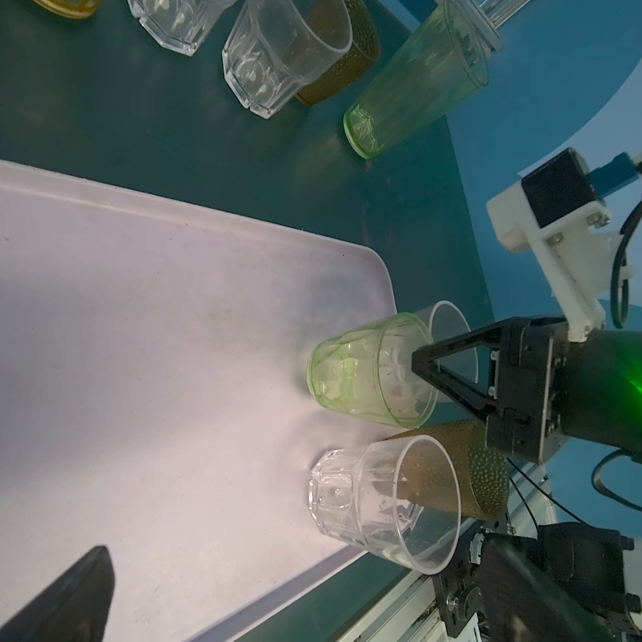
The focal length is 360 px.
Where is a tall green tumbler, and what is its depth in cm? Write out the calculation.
Pixel: (436, 71)
Edge pixels: (393, 56), (452, 107)
Apparent size = √((452 - 393)² + (107 - 56)²) = 78 px
Real size ≈ 7.8 cm
Depth = focal length × real size / apparent size = 360 × 7.8 / 78 = 36.0 cm
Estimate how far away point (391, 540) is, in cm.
22.8
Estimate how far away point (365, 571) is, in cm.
32.0
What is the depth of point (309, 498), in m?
0.292
